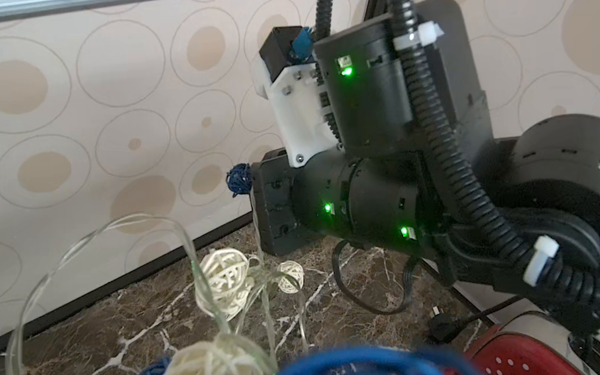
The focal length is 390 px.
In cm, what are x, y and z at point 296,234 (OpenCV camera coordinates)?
(-0.3, 3.2, 28.4)

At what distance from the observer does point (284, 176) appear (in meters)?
0.276

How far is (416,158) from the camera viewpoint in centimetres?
18.9

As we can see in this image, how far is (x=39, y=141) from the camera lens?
446 mm

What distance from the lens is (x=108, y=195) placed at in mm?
555

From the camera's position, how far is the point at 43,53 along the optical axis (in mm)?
396

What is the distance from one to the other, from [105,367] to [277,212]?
1.345 ft

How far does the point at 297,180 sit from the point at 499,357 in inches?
13.80

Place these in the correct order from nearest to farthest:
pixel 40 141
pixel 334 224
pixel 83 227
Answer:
pixel 334 224, pixel 40 141, pixel 83 227

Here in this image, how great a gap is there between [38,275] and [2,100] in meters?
0.262

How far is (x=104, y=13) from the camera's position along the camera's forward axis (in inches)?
16.20

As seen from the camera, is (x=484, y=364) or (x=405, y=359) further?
(x=484, y=364)

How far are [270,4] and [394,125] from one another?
43.5 cm

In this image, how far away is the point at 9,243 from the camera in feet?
1.624

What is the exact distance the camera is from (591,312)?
5.98 inches

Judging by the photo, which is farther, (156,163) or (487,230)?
(156,163)

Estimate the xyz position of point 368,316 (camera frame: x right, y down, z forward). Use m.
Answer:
(0.110, 0.194, 0.638)

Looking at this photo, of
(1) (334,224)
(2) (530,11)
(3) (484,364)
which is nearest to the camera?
(1) (334,224)

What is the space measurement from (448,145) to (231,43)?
0.443 meters

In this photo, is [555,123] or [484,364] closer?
[555,123]

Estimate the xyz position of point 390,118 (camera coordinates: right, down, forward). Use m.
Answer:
(0.041, -0.029, 0.178)

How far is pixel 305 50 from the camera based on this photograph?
10.59 inches

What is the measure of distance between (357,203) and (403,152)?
4.7cm
